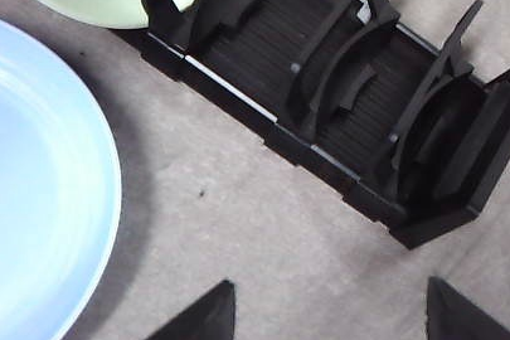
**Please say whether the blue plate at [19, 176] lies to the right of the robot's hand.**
no

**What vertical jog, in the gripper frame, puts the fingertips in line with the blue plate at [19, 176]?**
down by 3.6 cm

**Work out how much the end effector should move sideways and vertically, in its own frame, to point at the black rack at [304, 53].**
left by 1.3 cm, then up by 2.4 cm

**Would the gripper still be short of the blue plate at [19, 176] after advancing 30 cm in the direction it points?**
no

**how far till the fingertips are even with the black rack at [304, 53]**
approx. 16.0 cm

